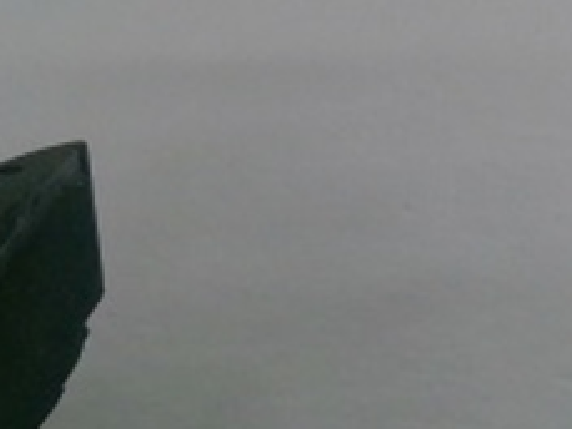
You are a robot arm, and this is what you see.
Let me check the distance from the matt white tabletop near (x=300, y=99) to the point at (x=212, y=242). 1.7 in
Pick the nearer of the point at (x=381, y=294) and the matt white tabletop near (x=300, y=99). The point at (x=381, y=294)
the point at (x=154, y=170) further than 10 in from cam No
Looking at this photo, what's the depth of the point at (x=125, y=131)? 6.2 in
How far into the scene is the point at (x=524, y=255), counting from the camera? 5.8 in
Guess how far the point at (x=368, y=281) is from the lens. 5.6 in
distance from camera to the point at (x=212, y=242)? 5.7 in
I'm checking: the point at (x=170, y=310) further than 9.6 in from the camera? No
